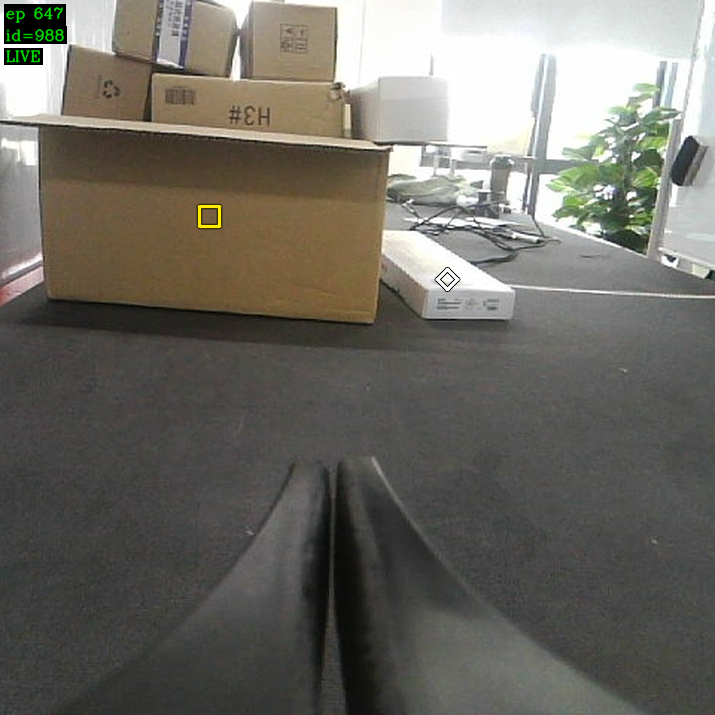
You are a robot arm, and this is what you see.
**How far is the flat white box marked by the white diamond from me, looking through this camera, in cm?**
111.8 centimeters

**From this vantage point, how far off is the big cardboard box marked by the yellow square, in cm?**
95.7 centimeters

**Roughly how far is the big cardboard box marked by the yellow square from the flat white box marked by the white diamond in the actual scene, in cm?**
37.8 centimeters

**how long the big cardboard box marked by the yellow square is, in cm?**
44.3 centimeters

